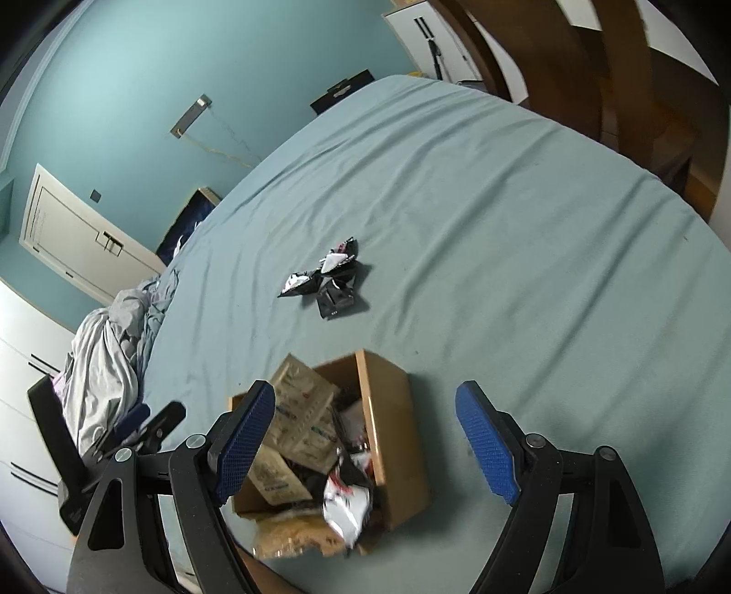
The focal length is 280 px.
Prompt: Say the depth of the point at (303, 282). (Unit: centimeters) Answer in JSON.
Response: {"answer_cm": 34.7}

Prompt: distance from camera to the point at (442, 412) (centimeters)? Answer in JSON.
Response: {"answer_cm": 21.8}

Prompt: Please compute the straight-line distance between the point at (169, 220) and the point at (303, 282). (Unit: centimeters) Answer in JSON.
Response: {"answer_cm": 202.6}

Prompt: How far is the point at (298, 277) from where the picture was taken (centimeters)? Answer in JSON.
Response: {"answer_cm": 35.6}

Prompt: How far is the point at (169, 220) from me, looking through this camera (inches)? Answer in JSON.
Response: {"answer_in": 65.6}

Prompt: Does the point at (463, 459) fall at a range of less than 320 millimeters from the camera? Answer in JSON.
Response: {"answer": true}

